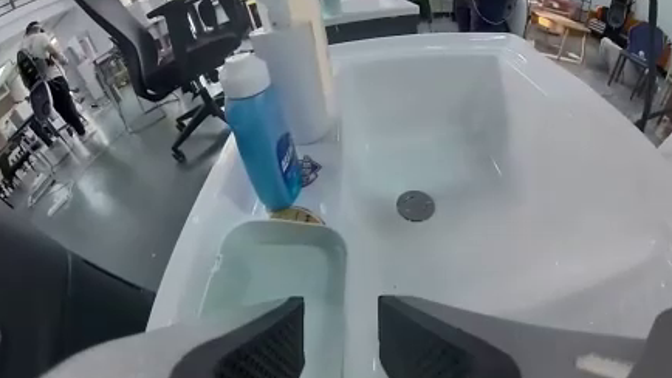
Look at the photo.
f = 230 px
Hey, how wide's the soap bottle? Tell me briefly.

33 millimeters

Estimate depth: the soap bottle. Answer in a sentence.

The depth is 126 millimeters.

